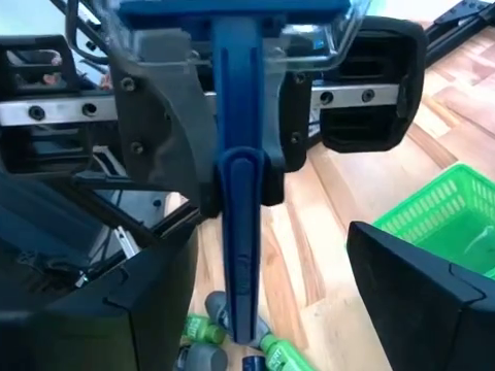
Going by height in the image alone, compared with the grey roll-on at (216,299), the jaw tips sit higher.
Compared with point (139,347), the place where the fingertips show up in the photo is higher.
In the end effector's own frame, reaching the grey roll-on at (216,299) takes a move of 5.4 centimetres left, 26.2 centimetres down and 28.8 centimetres forward.
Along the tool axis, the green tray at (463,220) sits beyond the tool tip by 23.0 centimetres.
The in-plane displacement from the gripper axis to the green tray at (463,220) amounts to 22.5 centimetres right and 10.9 centimetres down.
